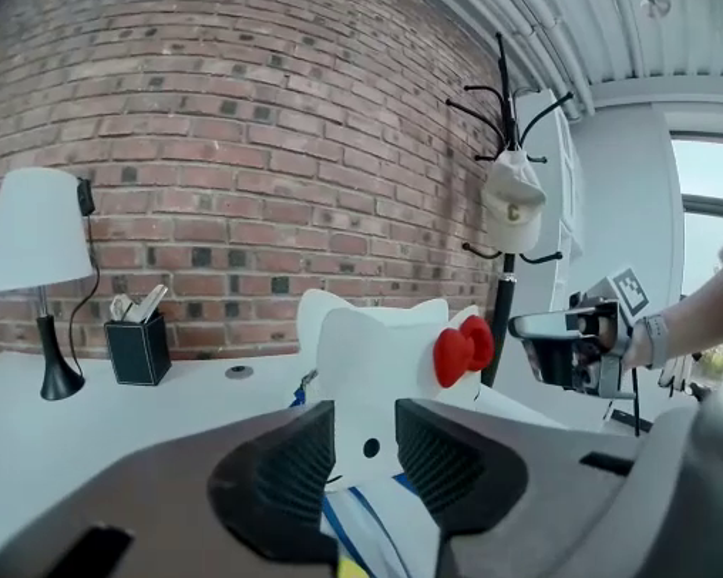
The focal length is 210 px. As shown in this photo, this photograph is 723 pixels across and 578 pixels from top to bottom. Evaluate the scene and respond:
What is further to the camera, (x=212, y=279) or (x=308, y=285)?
(x=308, y=285)

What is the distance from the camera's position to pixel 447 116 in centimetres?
69.6

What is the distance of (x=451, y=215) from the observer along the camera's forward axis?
771mm

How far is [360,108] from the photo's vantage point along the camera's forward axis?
528 millimetres

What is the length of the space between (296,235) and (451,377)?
0.460m

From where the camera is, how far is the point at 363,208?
1.922 ft

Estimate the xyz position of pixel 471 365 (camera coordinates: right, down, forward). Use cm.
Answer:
(12.0, 8.3, 21.1)

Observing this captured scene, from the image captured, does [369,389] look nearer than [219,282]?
Yes

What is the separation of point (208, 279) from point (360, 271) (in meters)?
0.389

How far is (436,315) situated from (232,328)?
0.449 metres

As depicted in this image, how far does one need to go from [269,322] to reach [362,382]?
1.343 feet

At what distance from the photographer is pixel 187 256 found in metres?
0.393

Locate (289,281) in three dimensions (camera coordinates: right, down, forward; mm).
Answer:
(-178, -20, 517)

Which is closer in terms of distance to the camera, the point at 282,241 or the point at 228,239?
the point at 228,239

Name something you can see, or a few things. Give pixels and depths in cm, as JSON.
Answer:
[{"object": "backpack", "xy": [383, 349], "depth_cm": 16.9}]

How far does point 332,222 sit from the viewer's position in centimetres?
54.8

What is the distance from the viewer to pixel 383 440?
0.178m

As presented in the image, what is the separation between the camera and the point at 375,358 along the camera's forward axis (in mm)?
167
